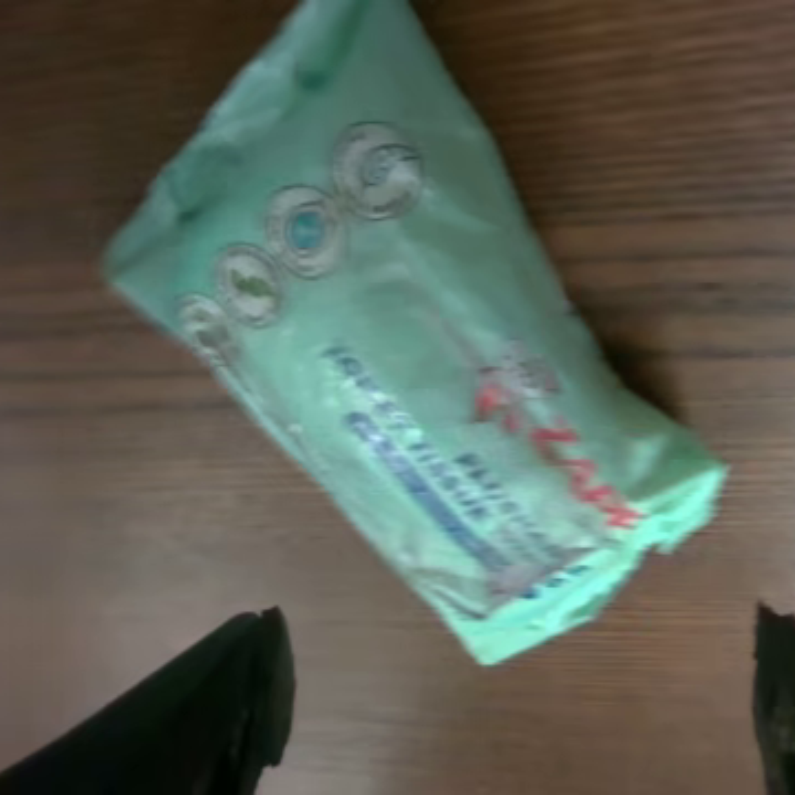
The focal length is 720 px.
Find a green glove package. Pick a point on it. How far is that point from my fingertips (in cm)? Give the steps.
Where the fingertips would meet: at (502, 658), depth ≈ 9.5 cm
Green glove package: at (325, 252), depth ≈ 11.2 cm
Ahead = object depth − fingertip depth = 11.2 − 9.5 = 1.7 cm
Right of the fingertips ≈ -2.8 cm
Down from the fingertips ≈ -5.7 cm
Distance = √(ahead² + right² + down²) = √(1.7² + (-2.8)² + (-5.7)²) = 6.6 cm
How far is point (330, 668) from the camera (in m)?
0.21
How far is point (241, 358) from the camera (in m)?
0.13
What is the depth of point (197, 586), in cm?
19.9
